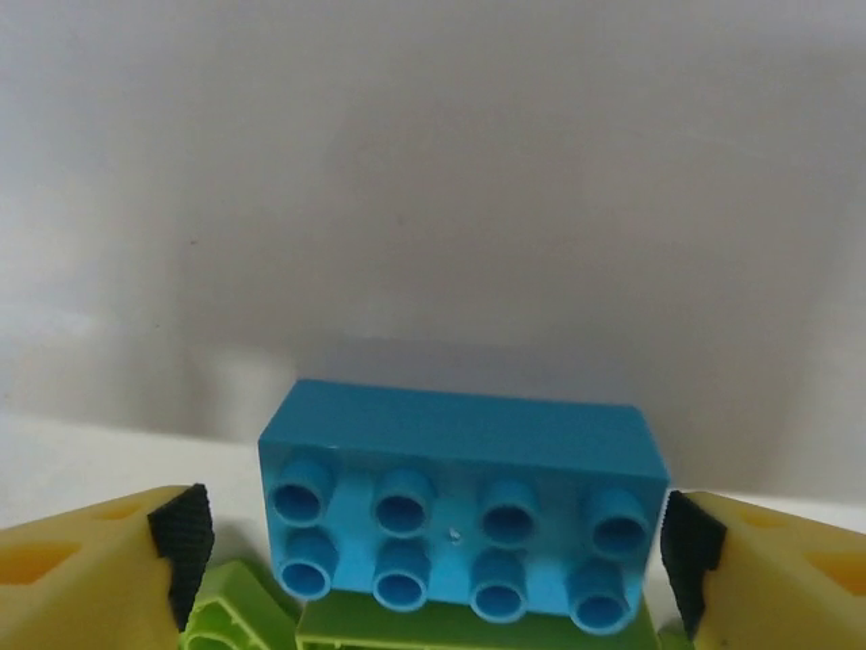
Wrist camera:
Is the gripper opening of 64mm too narrow to fit around the light blue lego at (504, 507)? Reply YES or NO. NO
With the light blue lego at (504, 507) as the goal, is the required motion of the small green brick at (236, 615) to the left or to the right in the image? right
can you tell me if the light blue lego at (504, 507) is down or up from the small green brick at (236, 615) in the picture? up
